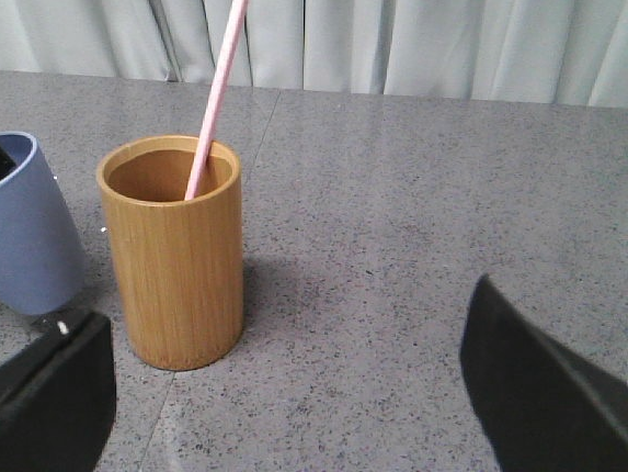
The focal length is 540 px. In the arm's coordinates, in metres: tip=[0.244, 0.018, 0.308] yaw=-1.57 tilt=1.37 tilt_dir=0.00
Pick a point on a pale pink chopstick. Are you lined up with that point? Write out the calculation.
Pale pink chopstick: pixel (235, 26)
Where the gripper would land if it went straight down: below the picture
Offset right in the picture: about -0.026 m
Offset up in the picture: about 0.242 m
Picture right, in the arm's axes = (cos(yaw), sin(yaw)) = (cos(-1.57), sin(-1.57)) = (0.001, -1.000)
Picture up, in the arm's axes = (-sin(yaw), cos(yaw)) = (1.000, 0.001)
Move = offset right * picture right + offset up * picture up = -0.026 * (0.001, -1.000) + 0.242 * (1.000, 0.001) = (0.242, 0.026) m
Target = tip + move = (0.244, 0.018) + (0.242, 0.026) = (0.486, 0.044) m
Length of the move = sqrt(0.242^2 + 0.026^2) = 0.243 m
Lined up (within 0.02 m)? 0.243 >= 0.02, so no
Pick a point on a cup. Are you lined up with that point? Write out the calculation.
Cup: pixel (175, 247)
Where the gripper would land if it went straight down: below the picture
Offset right in the picture: about -0.061 m
Offset up in the picture: about 0.154 m
Picture right, in the arm's axes = (cos(yaw), sin(yaw)) = (cos(-1.57), sin(-1.57)) = (0.001, -1.000)
Picture up, in the arm's axes = (-sin(yaw), cos(yaw)) = (1.000, 0.001)
Move = offset right * picture right + offset up * picture up = -0.061 * (0.001, -1.000) + 0.154 * (1.000, 0.001) = (0.154, 0.061) m
Target = tip + move = (0.244, 0.018) + (0.154, 0.061) = (0.398, 0.079) m
Length of the move = sqrt(0.154^2 + 0.061^2) = 0.166 m
Lined up (within 0.02 m)? 0.166 >= 0.02, so no
